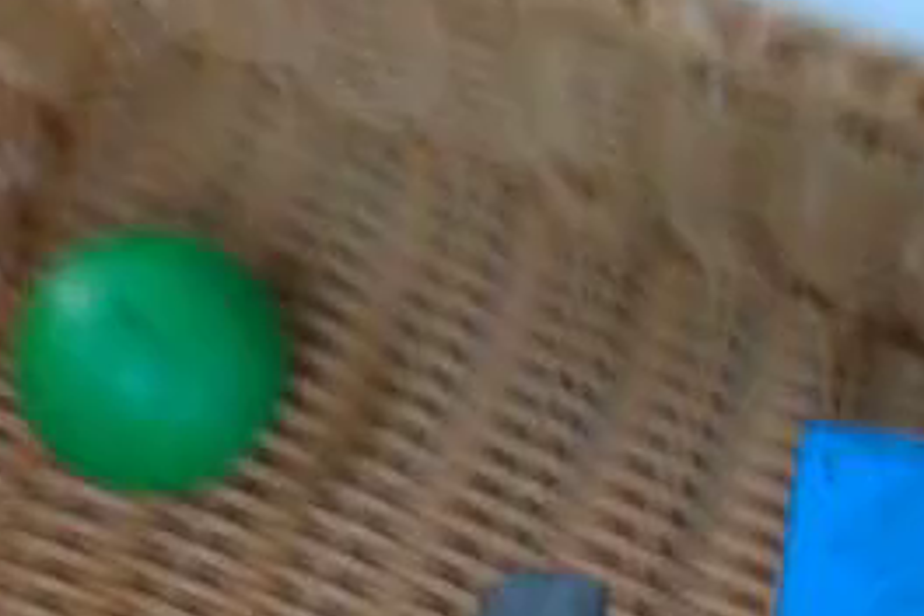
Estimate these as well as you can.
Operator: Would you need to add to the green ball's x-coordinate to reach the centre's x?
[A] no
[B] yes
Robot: [B]
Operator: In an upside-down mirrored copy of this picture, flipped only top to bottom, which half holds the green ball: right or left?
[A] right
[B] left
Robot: [B]
